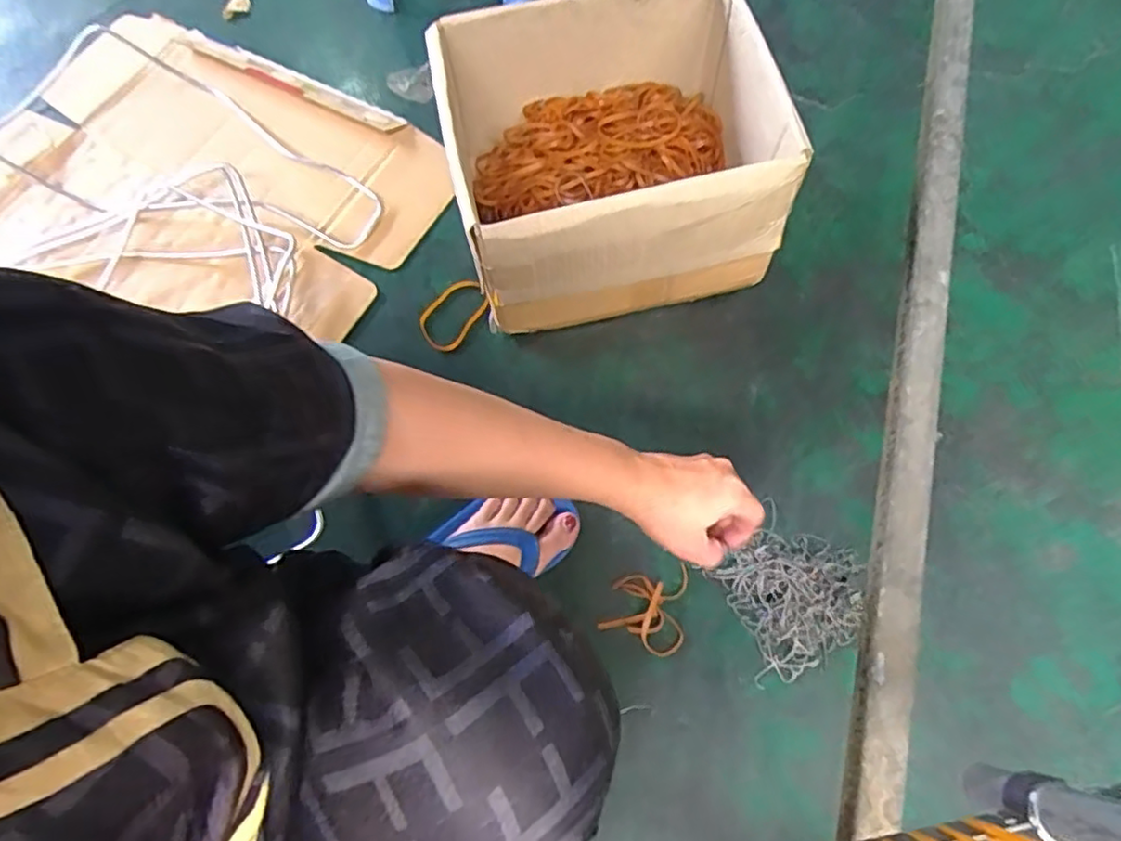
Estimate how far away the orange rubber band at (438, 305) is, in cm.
75.5
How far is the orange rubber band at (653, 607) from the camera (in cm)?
63.1
